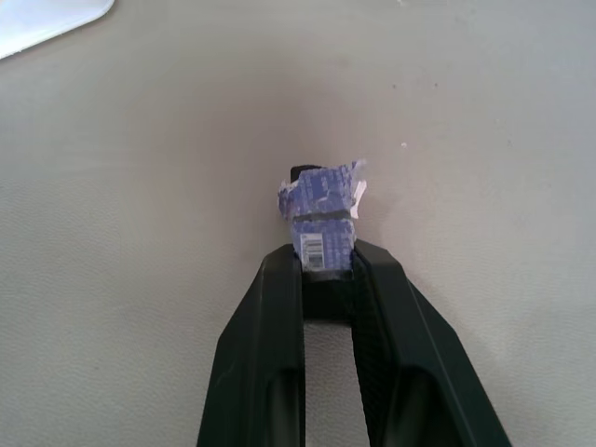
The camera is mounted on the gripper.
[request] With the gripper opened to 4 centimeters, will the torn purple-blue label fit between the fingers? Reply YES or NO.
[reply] YES
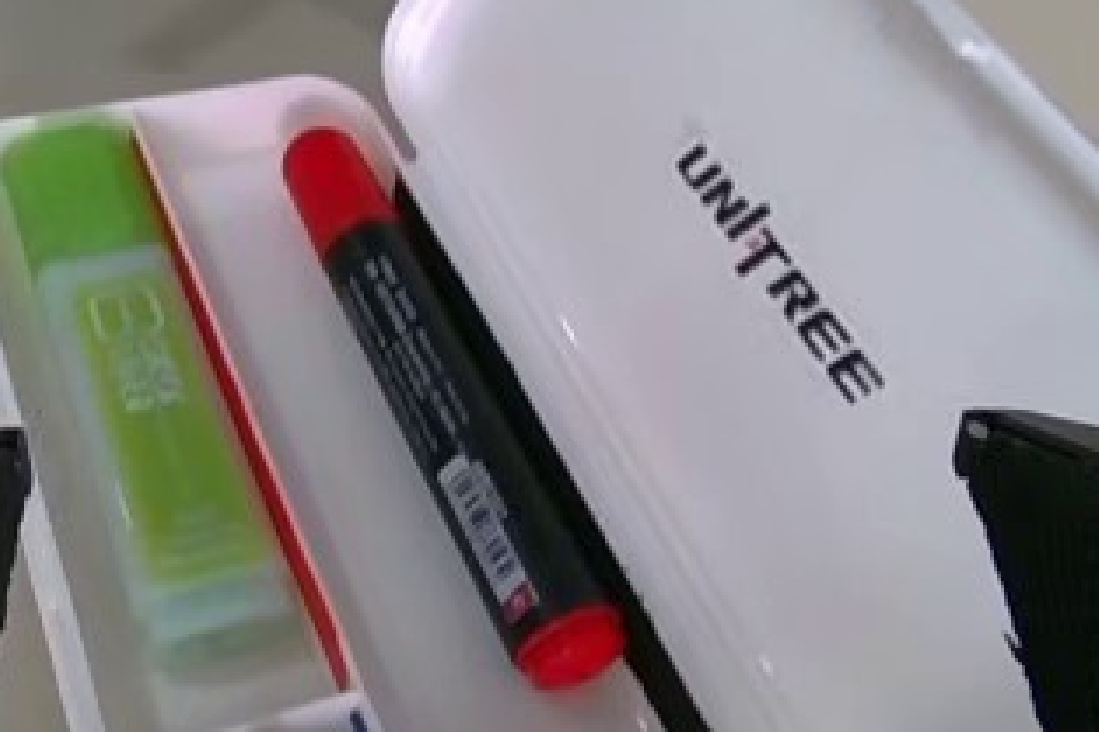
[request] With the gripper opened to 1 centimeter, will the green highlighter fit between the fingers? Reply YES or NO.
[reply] NO
